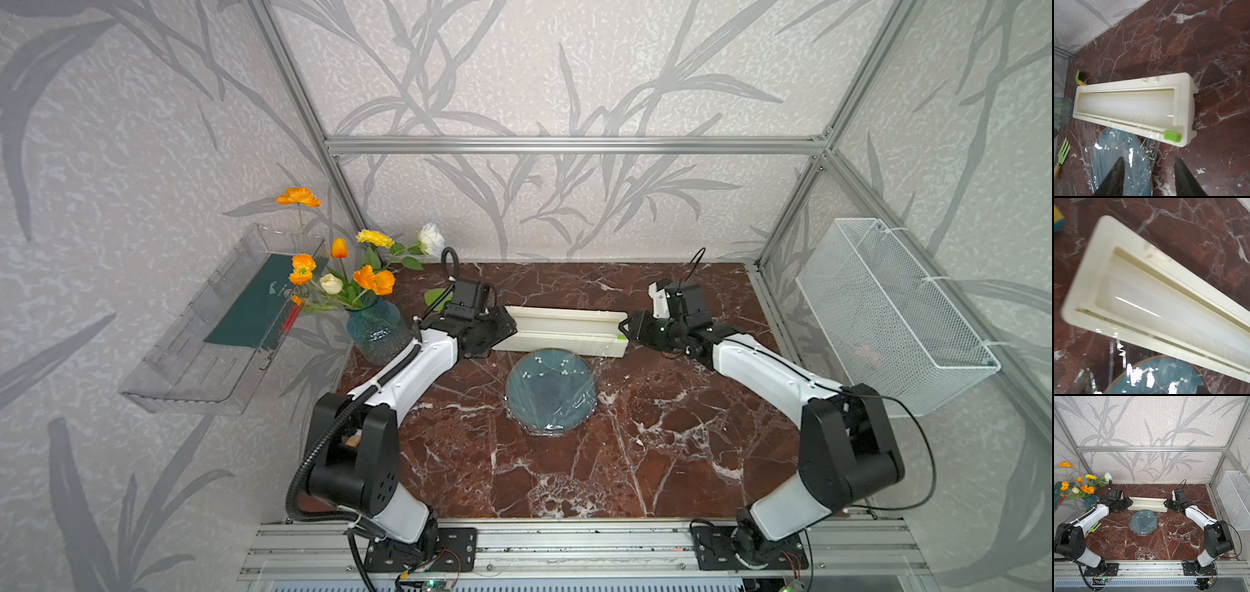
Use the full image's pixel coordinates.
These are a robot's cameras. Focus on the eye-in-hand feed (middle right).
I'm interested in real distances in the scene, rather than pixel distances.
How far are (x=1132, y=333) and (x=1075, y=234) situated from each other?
0.136 meters

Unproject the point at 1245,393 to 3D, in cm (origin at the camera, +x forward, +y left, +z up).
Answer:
(37.3, -20.3, -19.8)

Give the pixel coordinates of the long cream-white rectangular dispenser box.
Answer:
(1164, 305)

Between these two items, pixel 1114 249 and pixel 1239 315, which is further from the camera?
pixel 1239 315

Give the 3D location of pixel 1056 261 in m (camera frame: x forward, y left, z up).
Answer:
(0.189, 0.110, 0.037)

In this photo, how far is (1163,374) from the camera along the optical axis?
0.254 meters

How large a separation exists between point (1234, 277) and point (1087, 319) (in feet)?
1.084

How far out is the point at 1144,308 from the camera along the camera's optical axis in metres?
0.167

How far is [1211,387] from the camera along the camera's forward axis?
1.037 feet

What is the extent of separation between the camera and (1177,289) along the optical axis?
192 mm

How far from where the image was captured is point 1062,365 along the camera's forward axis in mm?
187

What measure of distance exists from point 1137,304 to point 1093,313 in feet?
0.144

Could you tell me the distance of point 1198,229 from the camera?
316 millimetres

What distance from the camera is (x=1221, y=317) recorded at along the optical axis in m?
0.233

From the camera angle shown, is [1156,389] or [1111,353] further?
[1156,389]

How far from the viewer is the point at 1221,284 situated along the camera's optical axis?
13.52 inches

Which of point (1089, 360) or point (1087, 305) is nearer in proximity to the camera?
point (1087, 305)

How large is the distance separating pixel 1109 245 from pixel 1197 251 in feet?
0.683
